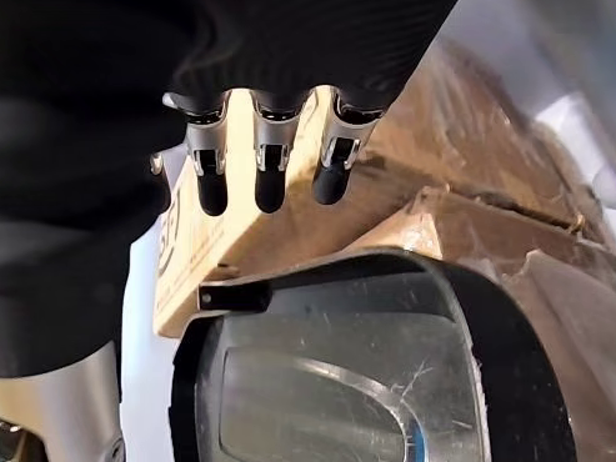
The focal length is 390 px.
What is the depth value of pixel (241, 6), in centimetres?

6.3 centimetres

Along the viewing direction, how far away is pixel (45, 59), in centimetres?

4.2 centimetres

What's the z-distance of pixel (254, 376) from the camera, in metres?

0.293 metres

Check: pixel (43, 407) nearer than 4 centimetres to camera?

no

